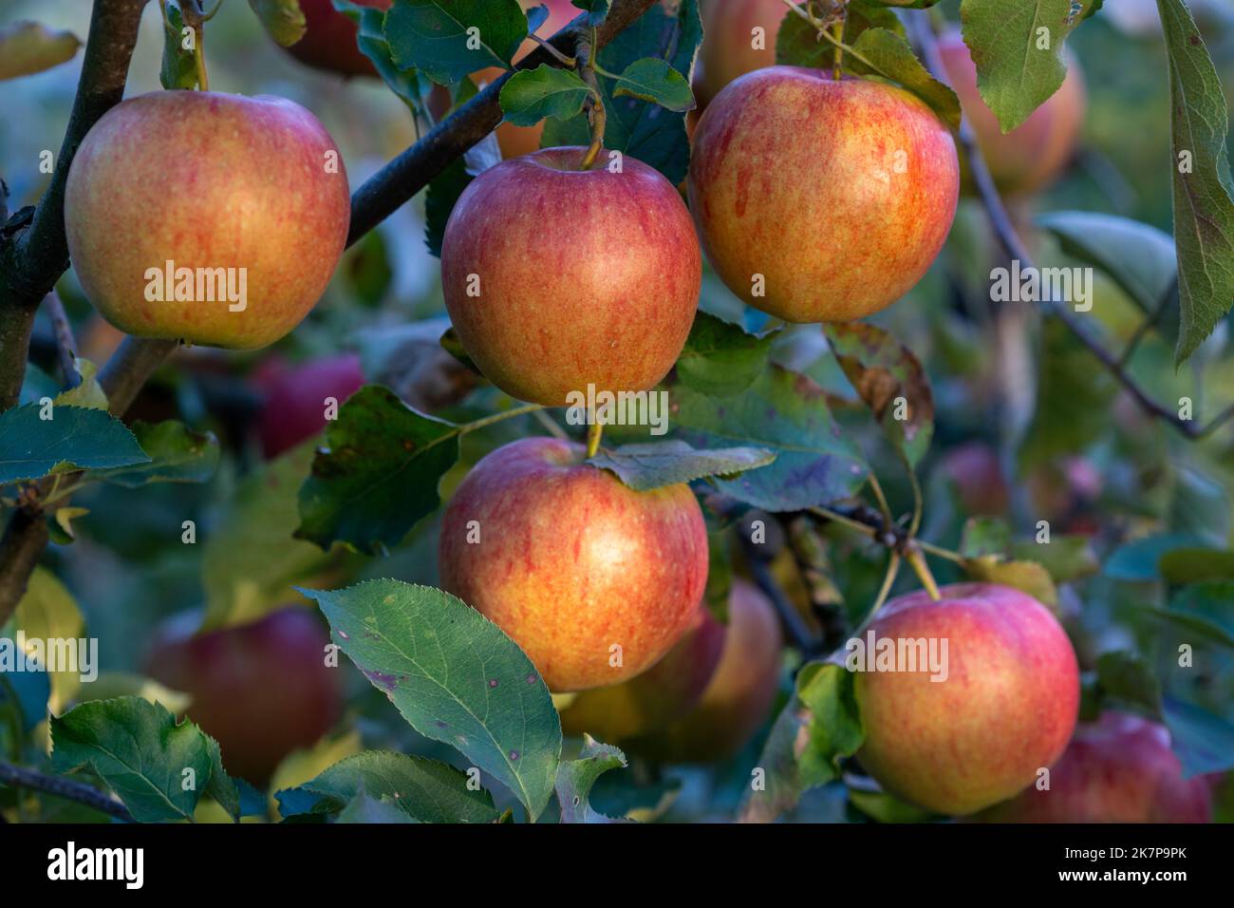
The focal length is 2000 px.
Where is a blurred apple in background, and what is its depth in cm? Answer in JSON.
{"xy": [1114, 781], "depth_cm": 72.6}
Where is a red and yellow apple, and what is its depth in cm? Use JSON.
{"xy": [208, 217], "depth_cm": 49.3}
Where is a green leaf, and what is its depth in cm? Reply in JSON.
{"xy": [452, 678], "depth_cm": 51.0}
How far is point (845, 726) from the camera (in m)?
0.617
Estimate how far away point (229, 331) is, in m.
0.511
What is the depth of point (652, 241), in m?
0.507
